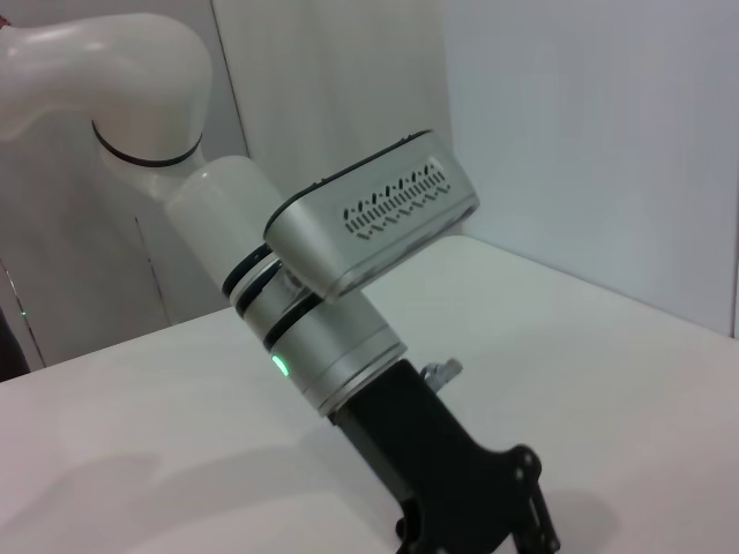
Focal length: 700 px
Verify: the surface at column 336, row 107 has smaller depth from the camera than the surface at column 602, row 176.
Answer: No
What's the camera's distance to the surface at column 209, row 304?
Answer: 63.9 in
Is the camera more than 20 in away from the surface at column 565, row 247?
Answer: Yes
